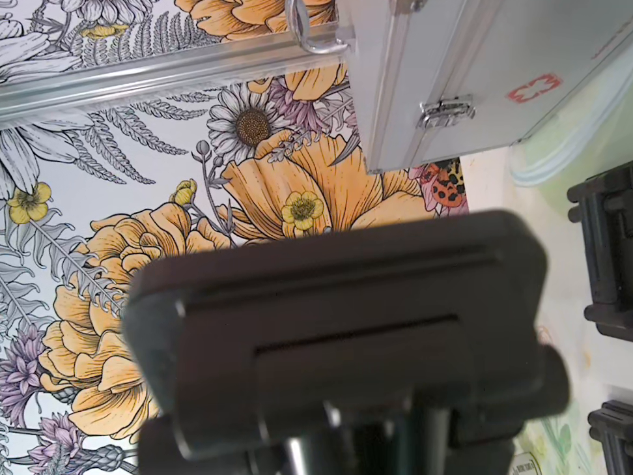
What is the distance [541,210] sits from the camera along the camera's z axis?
413 millimetres

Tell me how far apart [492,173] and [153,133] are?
1.686ft

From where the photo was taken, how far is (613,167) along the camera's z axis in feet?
0.925

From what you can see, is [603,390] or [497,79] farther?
[603,390]

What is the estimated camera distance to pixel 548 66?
27.5 centimetres

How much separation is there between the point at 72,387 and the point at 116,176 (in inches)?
12.30

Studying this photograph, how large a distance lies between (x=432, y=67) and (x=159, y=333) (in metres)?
0.228

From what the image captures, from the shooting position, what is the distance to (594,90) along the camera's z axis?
30.7 cm

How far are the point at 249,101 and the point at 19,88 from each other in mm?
323

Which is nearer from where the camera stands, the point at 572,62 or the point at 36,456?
the point at 572,62

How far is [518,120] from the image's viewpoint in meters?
0.359

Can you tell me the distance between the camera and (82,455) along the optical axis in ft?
2.323

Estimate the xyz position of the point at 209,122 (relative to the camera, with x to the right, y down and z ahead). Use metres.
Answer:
(-0.160, -0.162, 0.733)

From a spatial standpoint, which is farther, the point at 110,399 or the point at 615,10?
the point at 110,399

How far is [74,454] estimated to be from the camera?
2.327ft

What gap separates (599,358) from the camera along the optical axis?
0.344 metres

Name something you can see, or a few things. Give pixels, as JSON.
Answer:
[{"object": "holder plate", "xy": [340, 316]}]

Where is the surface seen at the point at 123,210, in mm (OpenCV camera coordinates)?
(-292, -33, 731)
